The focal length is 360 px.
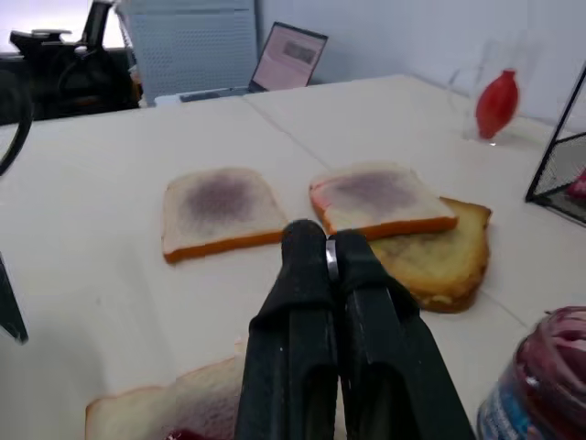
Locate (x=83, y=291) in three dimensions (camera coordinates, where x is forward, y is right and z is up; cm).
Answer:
(26.8, -15.3, -5.3)

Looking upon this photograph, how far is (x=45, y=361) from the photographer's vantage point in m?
0.22

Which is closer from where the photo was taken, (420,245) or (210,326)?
(210,326)

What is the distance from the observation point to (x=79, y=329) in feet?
0.79

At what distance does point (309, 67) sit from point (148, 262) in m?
0.85

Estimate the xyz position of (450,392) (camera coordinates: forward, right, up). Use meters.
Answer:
(0.057, 0.026, -0.028)

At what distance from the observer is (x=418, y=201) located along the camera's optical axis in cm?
31.5

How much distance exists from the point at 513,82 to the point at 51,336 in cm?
55.9

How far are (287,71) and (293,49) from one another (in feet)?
0.21

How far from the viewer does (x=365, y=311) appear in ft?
0.21

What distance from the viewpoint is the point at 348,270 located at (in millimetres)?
77

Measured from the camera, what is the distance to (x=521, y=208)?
1.213ft

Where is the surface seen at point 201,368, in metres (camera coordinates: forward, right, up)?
(0.216, -0.052, -0.089)

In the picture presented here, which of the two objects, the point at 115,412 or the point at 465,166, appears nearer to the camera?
the point at 115,412

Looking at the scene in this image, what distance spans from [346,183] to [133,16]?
132.6cm

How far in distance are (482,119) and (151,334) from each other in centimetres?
48.3

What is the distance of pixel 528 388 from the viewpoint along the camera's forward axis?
148 mm

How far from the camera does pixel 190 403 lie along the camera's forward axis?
190 mm

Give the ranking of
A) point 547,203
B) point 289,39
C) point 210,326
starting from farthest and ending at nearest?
point 289,39
point 547,203
point 210,326

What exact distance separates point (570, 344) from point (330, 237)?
123 mm

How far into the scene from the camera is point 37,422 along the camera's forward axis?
0.19 meters

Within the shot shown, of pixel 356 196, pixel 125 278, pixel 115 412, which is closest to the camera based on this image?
pixel 115 412

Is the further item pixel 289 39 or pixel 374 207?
pixel 289 39
